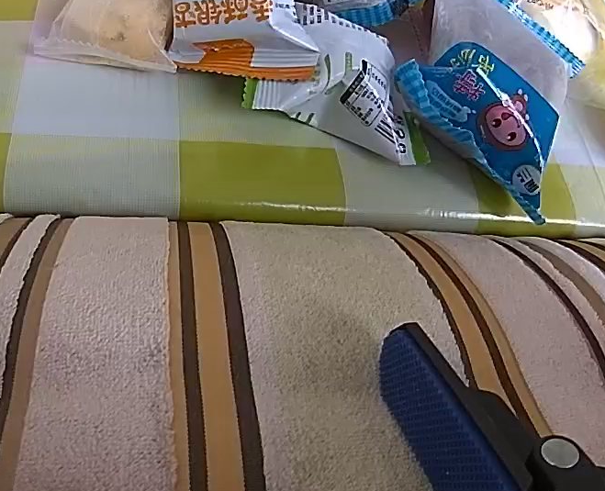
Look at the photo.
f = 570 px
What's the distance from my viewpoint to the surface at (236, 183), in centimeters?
Around 18.5 cm
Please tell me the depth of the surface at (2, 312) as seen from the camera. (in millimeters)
Around 113 mm
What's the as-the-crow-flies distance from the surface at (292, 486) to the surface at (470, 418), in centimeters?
Around 3.3 cm
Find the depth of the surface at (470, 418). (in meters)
Around 0.090 m
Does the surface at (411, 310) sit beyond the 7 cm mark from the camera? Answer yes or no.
Yes
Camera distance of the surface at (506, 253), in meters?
Around 0.177 m
